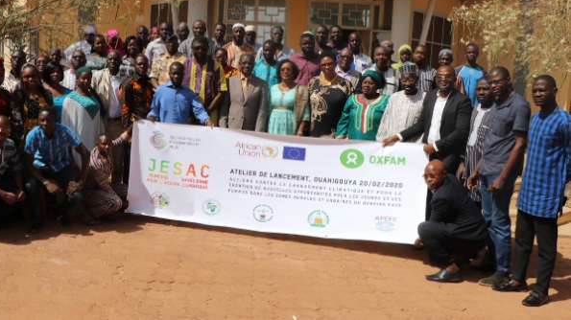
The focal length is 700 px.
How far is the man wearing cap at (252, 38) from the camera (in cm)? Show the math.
Opposite edges: (247, 25), (256, 52)
Physical size ≈ 40.3 cm
Size in pixels = sqrt((256 - 247)^2 + (52 - 25)^2) = 28 px
Distance from the camera = focal length * physical size / size in pixels = 700 * 40.3 / 28 = 1007.5 cm
